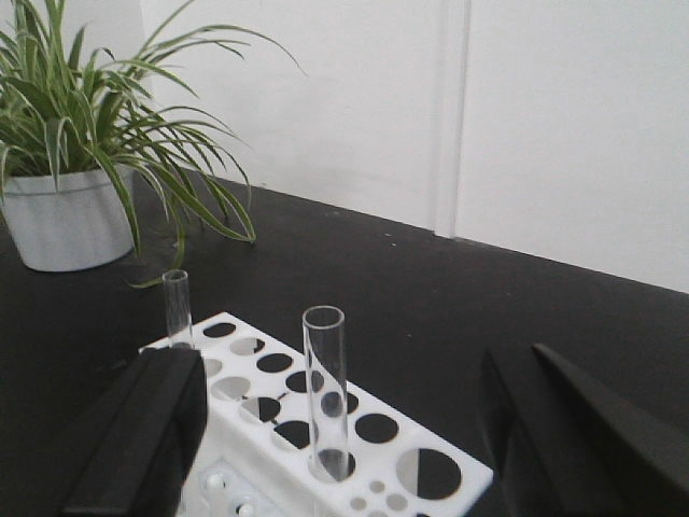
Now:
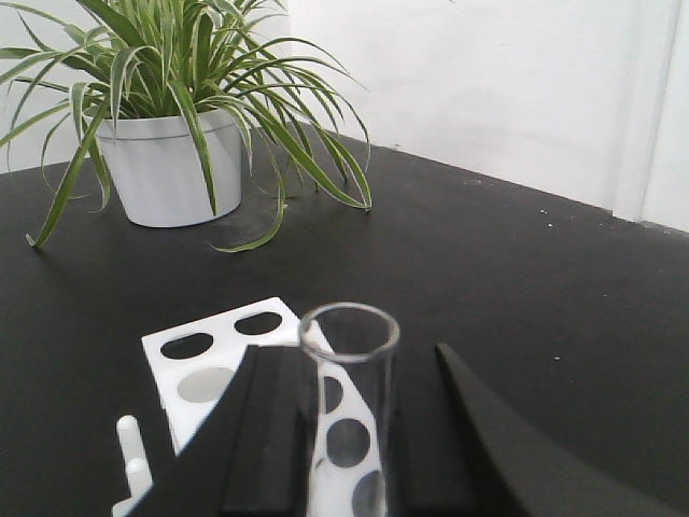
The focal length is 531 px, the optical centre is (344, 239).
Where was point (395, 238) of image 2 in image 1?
[279, 264]
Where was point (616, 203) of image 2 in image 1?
[436, 225]
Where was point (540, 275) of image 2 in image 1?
[391, 282]
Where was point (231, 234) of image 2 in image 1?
[135, 272]
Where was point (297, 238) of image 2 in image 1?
[196, 270]
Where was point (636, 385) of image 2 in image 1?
[457, 345]
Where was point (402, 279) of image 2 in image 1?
[291, 295]
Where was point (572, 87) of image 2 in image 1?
[399, 141]
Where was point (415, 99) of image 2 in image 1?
[277, 146]
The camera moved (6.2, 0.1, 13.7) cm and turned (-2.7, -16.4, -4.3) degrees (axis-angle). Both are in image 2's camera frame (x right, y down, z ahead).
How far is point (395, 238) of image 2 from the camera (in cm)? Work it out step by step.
In image 1: (279, 264)
Lens distortion: small
Corrected for the turn = (279, 264) rotated by (2.7, 16.4, 4.3) degrees = (431, 240)
Shift in x = 431 - 395 = 36 px
Pixels from centre = 431 - 344 = 87 px
Depth = (focal length * move right - pixels from centre * move ahead) / shift = (531 * 6.2 - 87 * 13.7) / 36 = (3292.2 - 1191.9) / 36 = 2100.3 / 36 = 58.3 cm
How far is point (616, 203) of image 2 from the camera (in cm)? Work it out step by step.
In image 1: (436, 225)
Lens distortion: small
Corrected for the turn = (436, 225) rotated by (2.7, 16.4, 4.3) degrees = (608, 211)
Shift in x = 608 - 616 = -8 px, too small to triangulate
Depth ~ 60.4 cm
